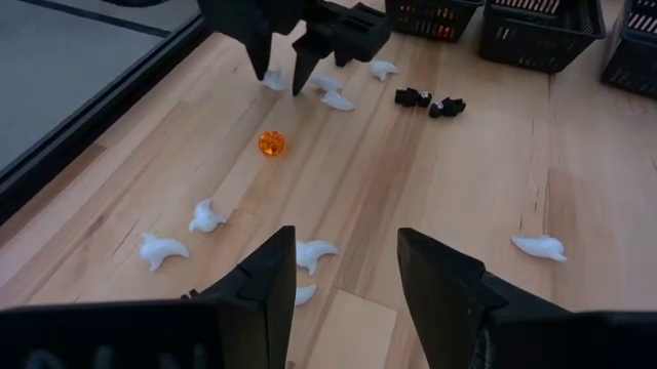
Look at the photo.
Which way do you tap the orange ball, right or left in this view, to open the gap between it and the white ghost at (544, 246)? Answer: Left
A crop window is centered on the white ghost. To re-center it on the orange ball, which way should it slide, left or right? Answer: Left
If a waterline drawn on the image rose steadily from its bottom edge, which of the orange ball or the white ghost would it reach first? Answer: The white ghost
